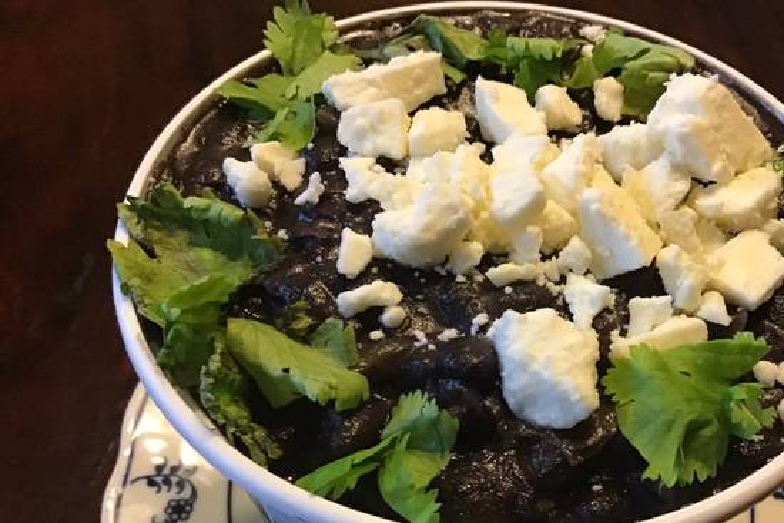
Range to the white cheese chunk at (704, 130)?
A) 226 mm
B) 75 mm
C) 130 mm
A) 226 mm

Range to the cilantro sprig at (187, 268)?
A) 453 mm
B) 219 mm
B) 219 mm

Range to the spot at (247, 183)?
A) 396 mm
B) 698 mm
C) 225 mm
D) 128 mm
C) 225 mm

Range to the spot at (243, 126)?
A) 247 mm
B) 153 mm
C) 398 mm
A) 247 mm

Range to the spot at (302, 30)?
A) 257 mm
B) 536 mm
A) 257 mm

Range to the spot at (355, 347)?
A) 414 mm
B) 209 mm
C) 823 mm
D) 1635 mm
B) 209 mm

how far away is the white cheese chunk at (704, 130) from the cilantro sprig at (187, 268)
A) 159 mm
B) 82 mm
B) 82 mm

